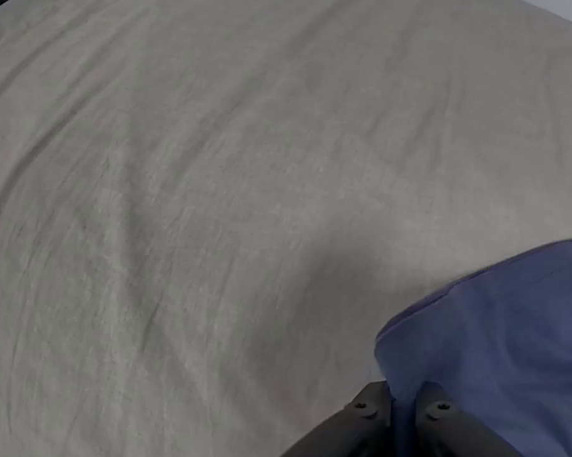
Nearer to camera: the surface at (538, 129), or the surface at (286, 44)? surface at (538, 129)
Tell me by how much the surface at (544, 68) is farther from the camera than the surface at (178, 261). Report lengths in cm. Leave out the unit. 16.6
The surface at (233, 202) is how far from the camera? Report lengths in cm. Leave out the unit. 24.0
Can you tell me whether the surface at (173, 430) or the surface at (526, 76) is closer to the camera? surface at (173, 430)
